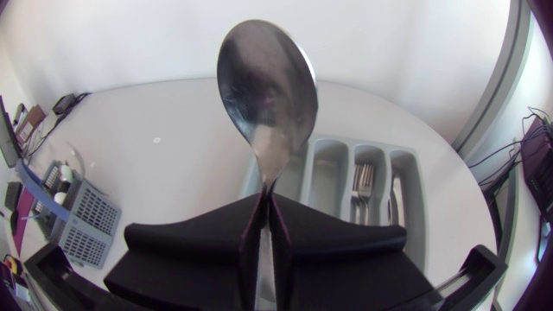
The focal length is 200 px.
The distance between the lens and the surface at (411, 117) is 41.4 cm.
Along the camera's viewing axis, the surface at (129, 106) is 53.5 cm out.
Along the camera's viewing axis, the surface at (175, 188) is 33.2 cm out.
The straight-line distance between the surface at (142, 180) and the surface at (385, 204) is 45.6 cm.
